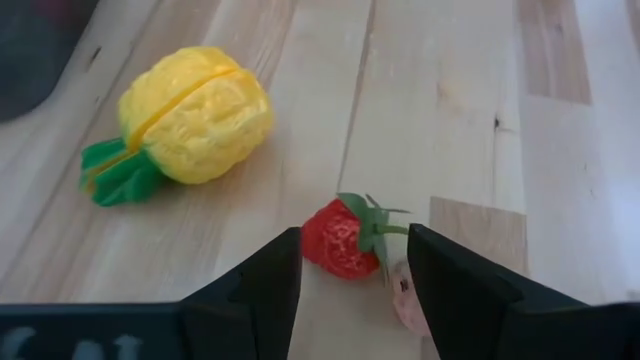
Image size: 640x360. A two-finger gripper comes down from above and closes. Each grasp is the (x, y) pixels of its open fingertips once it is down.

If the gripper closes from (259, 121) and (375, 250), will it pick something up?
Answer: No

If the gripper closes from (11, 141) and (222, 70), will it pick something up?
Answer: No

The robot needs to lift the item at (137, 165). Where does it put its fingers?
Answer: [[68, 182], [282, 112]]

